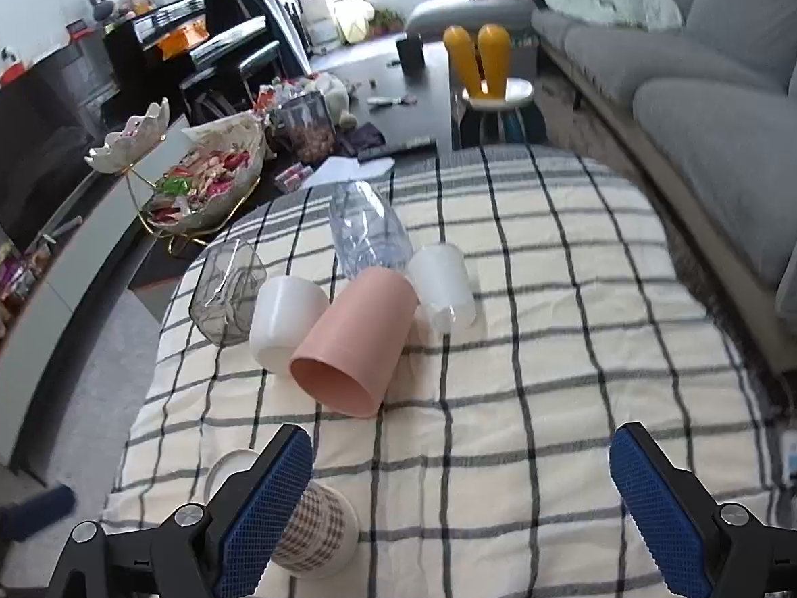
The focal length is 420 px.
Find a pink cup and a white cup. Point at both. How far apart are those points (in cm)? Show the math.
Pink cup: at (347, 359), depth ≈ 26.7 cm
White cup: at (291, 304), depth ≈ 32.0 cm
Gap in the image plane ≈ 7.4 cm
Depth gap = 32.0 - 26.7 = 5.3 cm
Distance = √(gap in the image plane² + depth gap²) = √(7.4² + 5.3²) = 9.1 cm
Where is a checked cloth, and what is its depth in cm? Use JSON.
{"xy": [501, 594], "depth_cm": 20.9}
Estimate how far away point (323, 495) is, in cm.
23.3
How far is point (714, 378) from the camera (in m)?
0.279
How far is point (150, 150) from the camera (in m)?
0.548
